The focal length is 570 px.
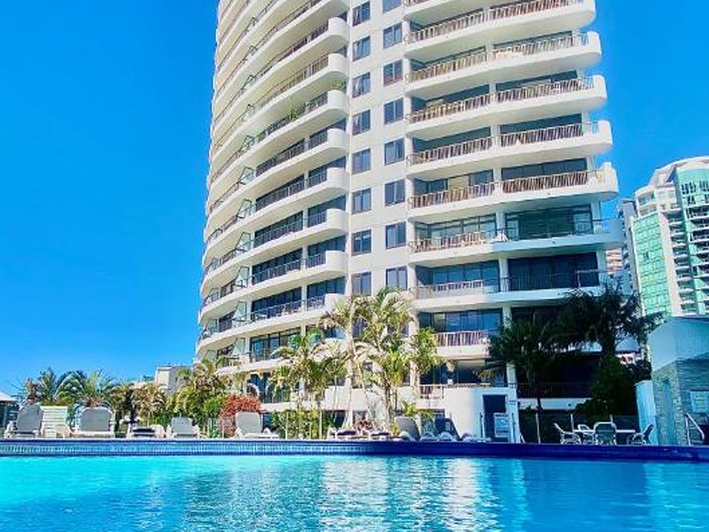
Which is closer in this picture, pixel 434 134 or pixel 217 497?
pixel 217 497

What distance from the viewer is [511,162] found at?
29.2 meters

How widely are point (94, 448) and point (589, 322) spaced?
64.7ft

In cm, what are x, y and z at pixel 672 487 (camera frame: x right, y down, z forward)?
(556, 392, 1008)

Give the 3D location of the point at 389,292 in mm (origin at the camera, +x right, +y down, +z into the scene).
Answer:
(1658, 1414, 28145)

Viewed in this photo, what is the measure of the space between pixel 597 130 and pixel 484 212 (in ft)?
20.2

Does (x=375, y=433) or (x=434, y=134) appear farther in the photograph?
(x=434, y=134)

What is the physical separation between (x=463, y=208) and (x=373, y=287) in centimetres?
599

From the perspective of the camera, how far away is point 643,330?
979 inches

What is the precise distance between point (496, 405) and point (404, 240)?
946cm

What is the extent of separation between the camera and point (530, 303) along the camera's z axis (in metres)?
27.2

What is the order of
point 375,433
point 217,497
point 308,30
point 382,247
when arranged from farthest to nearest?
point 308,30, point 382,247, point 375,433, point 217,497

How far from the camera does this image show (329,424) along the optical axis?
2787 cm

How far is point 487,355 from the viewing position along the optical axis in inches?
1029

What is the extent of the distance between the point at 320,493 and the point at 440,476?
4.00 m

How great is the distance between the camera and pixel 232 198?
3948 cm

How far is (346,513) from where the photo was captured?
6980mm

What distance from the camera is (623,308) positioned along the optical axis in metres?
25.0

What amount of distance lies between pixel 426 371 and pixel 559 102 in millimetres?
14146

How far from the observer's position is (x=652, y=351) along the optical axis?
19364 mm

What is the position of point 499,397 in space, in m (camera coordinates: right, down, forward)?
(6.40, 5.94, 25.40)

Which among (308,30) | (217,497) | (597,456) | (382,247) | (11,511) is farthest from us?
(308,30)

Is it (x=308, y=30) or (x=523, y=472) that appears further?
(x=308, y=30)
